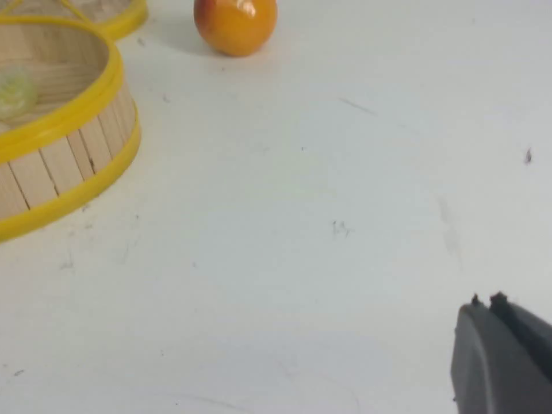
Operator: please estimate depth for the spot at (485, 249)
Measure in cm.
Robot: 30.1 cm.
Operator: Could you check which is nearer to the camera, the spot at (424, 117) or the spot at (45, 207)?
Robot: The spot at (45, 207).
Operator: What distance is there between the spot at (19, 157) and the spot at (45, 207) (cm)?
Robot: 3.9 cm.
Operator: Which is closer to the camera if you compare the spot at (276, 197) and the spot at (398, 262)?
Robot: The spot at (398, 262).
Operator: Compute the depth of the spot at (94, 229) in camera coordinates. Measure in cm.
Robot: 33.1 cm.
Operator: From this vantage point, how far off is the spot at (19, 157) (cm)?
Robot: 30.4 cm.
